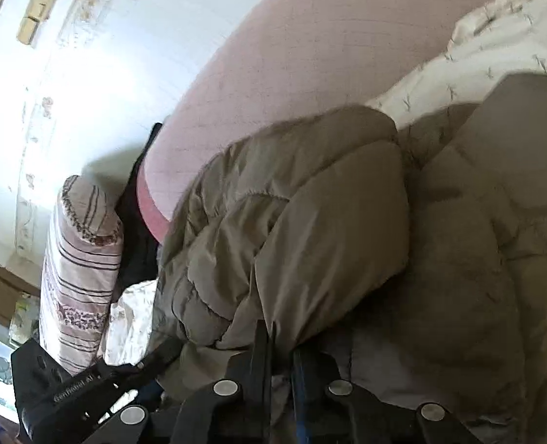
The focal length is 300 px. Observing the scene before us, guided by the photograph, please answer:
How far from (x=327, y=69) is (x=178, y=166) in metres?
0.262

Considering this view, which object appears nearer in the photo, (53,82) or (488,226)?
(488,226)

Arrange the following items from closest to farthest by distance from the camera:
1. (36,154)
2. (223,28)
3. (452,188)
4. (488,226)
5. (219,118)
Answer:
(488,226) → (452,188) → (219,118) → (223,28) → (36,154)

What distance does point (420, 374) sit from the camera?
0.086 m

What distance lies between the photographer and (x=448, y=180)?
0.451ft

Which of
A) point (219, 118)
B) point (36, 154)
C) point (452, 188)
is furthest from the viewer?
point (36, 154)

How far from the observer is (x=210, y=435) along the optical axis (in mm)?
57

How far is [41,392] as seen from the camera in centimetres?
15.2

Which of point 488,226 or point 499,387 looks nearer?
point 499,387

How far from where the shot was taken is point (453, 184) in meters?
0.133

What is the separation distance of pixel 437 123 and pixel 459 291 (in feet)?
0.509

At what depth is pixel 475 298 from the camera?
0.084m

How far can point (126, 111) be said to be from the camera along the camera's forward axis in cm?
65.4

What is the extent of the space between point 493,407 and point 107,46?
81.5cm

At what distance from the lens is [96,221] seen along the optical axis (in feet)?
1.859

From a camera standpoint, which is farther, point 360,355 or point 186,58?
point 186,58

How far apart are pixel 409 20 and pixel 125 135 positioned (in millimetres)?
692

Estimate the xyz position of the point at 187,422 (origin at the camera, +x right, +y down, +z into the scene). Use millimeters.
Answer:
(-21, 49, 59)

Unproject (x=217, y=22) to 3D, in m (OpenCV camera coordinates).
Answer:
(-0.118, -0.431, 0.531)

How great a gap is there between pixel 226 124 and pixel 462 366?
384mm

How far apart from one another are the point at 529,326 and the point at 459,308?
3.2cm

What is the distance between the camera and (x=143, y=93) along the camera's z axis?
62.8 cm

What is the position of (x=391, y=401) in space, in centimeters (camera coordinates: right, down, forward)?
(4.4, 6.5, 9.0)
